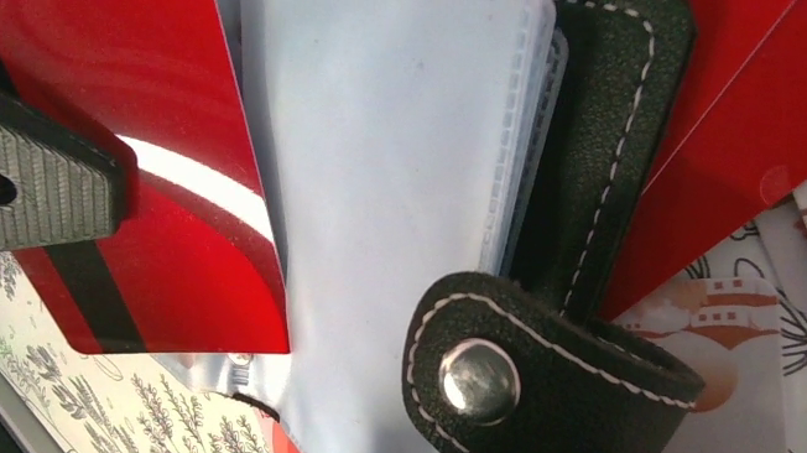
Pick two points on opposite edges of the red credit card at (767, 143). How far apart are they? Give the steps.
Actual size ≈ 1.4 cm
Opposite edges: (727, 88), (797, 185)
Size in the image = sqrt((797 - 727)^2 + (185 - 88)^2) = 120 px
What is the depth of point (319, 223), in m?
0.09
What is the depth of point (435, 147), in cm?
7.4
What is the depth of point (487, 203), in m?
0.07
